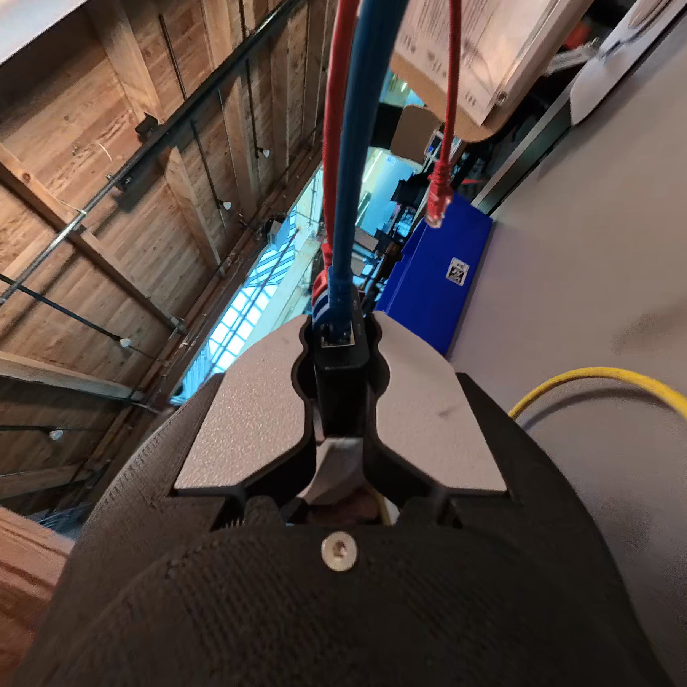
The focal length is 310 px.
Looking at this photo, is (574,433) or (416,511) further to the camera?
(574,433)

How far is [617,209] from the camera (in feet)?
0.796

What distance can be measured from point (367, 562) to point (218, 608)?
22mm

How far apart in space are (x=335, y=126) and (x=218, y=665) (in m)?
0.109

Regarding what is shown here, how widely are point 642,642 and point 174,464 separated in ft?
0.278

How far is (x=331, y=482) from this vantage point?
0.136 meters

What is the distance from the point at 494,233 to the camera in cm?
48.8

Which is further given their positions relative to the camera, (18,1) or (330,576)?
(18,1)

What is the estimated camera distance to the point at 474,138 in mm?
418

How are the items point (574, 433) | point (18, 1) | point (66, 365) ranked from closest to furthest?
point (574, 433)
point (18, 1)
point (66, 365)

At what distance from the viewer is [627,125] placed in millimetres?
285

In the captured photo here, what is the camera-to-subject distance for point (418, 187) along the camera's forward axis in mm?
4398

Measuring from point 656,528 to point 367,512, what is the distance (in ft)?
0.456

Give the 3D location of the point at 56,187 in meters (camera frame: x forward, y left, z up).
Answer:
(2.457, 2.355, 1.280)

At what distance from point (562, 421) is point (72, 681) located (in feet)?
0.780

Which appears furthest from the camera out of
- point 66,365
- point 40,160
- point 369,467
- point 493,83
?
point 66,365

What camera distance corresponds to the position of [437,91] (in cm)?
42.2

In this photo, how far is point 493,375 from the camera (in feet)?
0.990

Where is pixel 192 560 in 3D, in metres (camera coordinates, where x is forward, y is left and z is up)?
(0.049, 0.024, -0.034)

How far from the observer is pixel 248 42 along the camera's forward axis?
122.63 inches

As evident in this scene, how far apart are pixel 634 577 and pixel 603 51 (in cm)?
59.0

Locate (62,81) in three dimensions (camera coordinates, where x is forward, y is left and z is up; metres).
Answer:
(2.151, 2.036, 1.896)

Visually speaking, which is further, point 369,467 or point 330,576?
point 369,467
